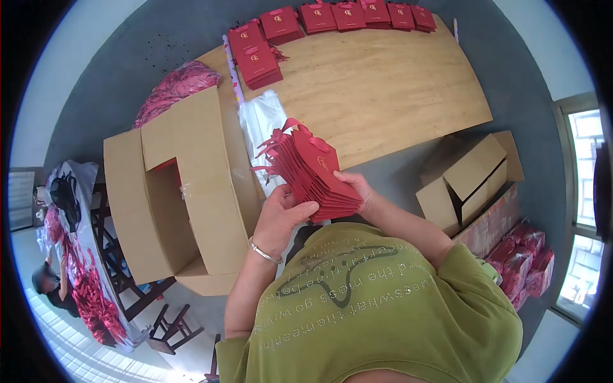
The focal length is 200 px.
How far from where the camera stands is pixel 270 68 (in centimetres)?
65.4

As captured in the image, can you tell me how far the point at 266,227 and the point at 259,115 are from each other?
1.929 feet

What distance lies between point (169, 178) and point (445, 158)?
1.652m

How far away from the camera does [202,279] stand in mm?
549

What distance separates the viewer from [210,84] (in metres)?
0.641

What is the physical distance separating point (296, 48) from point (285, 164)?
0.713 meters

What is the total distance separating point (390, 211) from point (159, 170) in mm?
726

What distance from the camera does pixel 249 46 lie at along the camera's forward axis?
618 millimetres

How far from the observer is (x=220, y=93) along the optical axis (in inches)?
27.93

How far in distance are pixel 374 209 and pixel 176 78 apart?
3.037 ft

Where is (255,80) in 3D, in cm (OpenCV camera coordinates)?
(-21.9, -44.8, 66.3)

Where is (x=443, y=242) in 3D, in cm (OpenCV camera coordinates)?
(25.2, 9.2, 30.5)

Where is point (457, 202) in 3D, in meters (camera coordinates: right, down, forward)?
(0.764, 0.046, 0.819)

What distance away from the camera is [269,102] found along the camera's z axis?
706 mm

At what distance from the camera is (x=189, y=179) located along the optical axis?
507mm

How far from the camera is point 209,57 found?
737 mm

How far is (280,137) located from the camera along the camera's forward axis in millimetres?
350

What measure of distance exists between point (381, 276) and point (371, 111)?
2.337ft
